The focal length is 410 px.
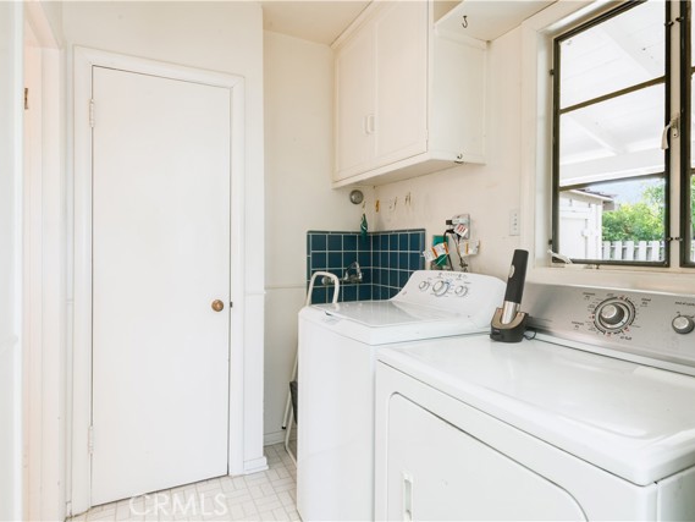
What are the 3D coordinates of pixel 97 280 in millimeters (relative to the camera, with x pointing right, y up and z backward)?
(-1200, -94, -2010)

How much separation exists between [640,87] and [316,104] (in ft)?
6.15

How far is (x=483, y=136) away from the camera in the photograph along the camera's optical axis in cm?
191

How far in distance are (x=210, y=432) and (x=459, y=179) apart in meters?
1.88

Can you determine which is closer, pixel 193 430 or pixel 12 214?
pixel 12 214

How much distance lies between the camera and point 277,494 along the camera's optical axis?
2098 millimetres

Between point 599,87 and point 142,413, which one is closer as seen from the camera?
point 599,87

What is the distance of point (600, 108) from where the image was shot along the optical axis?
1.58 meters

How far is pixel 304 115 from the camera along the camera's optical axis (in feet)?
8.93

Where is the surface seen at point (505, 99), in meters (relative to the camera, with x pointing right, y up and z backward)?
(0.72, 0.73, -1.84)

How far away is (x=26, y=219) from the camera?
180 centimetres

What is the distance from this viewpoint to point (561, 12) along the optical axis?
1583 mm

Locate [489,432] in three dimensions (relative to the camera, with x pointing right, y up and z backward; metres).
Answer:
(0.29, -0.35, -0.83)

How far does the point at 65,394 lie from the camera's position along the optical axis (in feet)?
6.31

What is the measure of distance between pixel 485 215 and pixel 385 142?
2.12ft

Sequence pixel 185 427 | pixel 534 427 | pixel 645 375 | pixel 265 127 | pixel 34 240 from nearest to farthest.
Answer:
1. pixel 534 427
2. pixel 645 375
3. pixel 34 240
4. pixel 185 427
5. pixel 265 127

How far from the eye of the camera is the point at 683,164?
1.29 meters

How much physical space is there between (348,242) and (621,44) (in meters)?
1.82

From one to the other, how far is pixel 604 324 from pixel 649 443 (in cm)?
67

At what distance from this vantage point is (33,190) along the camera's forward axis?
5.91 feet

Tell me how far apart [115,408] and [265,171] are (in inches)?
61.0

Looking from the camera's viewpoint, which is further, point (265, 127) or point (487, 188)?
point (265, 127)

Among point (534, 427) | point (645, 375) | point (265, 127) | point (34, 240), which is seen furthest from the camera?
point (265, 127)
